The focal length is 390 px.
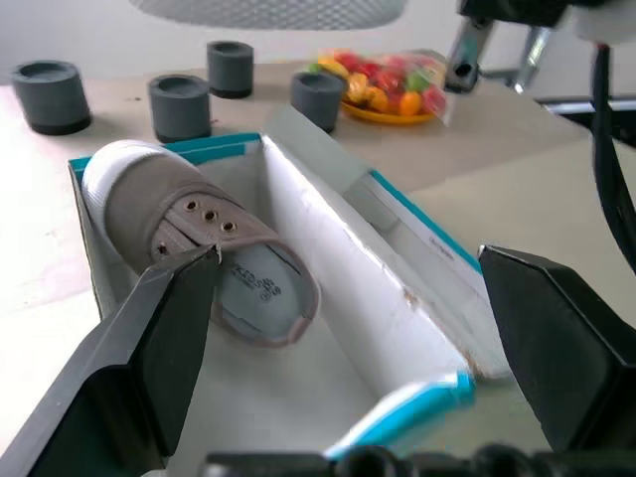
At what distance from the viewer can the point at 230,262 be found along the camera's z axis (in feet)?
0.696

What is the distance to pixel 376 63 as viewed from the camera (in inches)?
20.43

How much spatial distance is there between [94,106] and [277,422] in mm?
415

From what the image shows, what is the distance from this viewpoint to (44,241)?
0.263 m

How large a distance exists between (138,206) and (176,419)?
0.179 m

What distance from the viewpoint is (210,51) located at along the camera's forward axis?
0.449m

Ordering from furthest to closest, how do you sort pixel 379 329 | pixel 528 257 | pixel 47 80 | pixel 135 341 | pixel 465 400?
pixel 47 80 > pixel 379 329 > pixel 465 400 > pixel 528 257 > pixel 135 341

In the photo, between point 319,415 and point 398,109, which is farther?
point 398,109

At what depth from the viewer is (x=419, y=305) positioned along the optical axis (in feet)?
0.548

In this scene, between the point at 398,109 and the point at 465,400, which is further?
the point at 398,109

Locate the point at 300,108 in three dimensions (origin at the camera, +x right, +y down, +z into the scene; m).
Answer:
(-0.017, -0.144, 0.427)

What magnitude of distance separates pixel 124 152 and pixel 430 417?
0.220 metres

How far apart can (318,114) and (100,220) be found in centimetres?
27.0

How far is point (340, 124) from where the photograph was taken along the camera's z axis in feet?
1.569

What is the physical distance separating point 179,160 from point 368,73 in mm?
344

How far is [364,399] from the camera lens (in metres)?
0.213

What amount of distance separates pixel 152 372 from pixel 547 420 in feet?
0.239

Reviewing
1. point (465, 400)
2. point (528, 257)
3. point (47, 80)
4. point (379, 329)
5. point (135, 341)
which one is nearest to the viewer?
point (135, 341)

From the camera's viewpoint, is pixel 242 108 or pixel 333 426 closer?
pixel 333 426

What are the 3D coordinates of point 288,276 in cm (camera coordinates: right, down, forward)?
(-1.5, 2.0, 21.3)

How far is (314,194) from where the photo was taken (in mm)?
232

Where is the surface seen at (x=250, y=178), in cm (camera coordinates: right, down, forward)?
(-4.9, -4.7, 29.3)

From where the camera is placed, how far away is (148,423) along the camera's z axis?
0.210 feet
